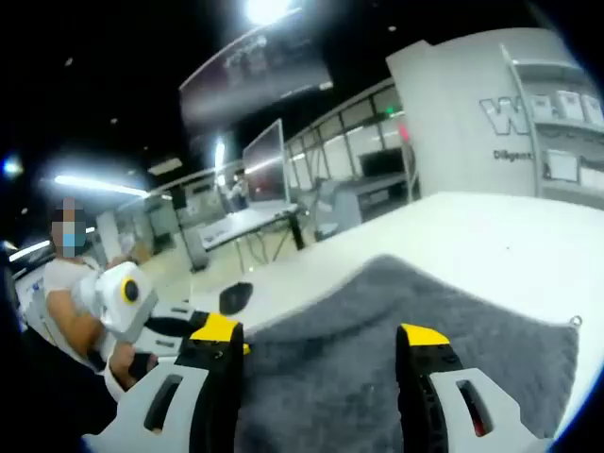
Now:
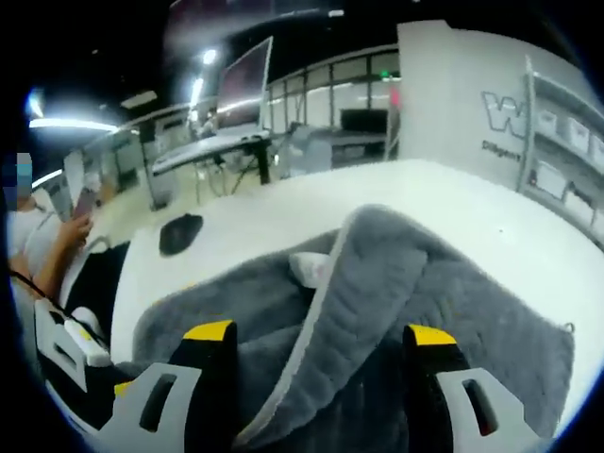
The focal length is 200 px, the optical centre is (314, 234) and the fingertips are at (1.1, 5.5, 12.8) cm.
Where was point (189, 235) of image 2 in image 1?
[243, 299]
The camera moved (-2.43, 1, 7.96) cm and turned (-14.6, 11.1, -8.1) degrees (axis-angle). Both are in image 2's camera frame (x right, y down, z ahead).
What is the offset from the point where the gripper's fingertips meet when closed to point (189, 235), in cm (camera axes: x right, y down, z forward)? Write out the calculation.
Match in image 1: (243, 299)
Lens distortion: too large to triangulate
Depth ≈ 26.5 cm
Right of the camera ≈ -19.3 cm
Down from the camera ≈ 0.1 cm
From the fingertips = (right, down, depth) − fingertips = (-19.3, 0.1, 26.5) − (1.1, 5.5, 12.8) = (-20.4, -5.4, 13.7) cm
Would the fingertips close on that exact spot? no
